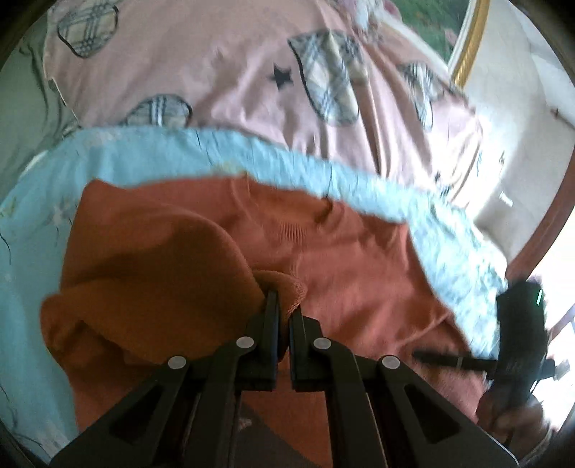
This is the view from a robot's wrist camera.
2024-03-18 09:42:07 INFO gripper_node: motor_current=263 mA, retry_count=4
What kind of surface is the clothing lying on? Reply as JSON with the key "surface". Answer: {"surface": "bed"}
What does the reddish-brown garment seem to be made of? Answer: Soft knitted fabric
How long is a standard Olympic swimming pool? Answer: A standard Olympic swimming pool is 50 metres long.
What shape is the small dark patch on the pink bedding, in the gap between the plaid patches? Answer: A five-pointed star
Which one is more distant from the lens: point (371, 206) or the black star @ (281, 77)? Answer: Point (371, 206) is the more distant one.
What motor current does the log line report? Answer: The log line reports a motor current of 263 mA.
